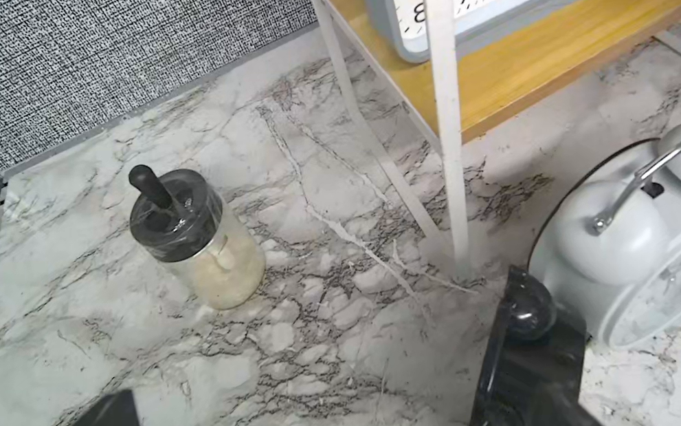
Question: Seen from the camera, which is farther off, point (439, 90) or point (680, 229)?
Answer: point (680, 229)

Question: How far is point (141, 160) from where the picture was taken, in cm? Digits only.
Answer: 51.3

Question: From where this photo was taken, how far away is point (668, 389), in cm? Digits only.
Answer: 30.0

Question: Is it more than 40 cm from the camera to the glossy black twin-bell clock at (518, 360)? Write 1 for yes and 0 for no.
Answer: 0

Question: Looking at this photo, is point (631, 28) or point (97, 157) farther from where the picture was taken?
Answer: point (97, 157)

Question: From where this photo was taken, how far away is point (209, 419), in cm? Digits only.
Answer: 35.5

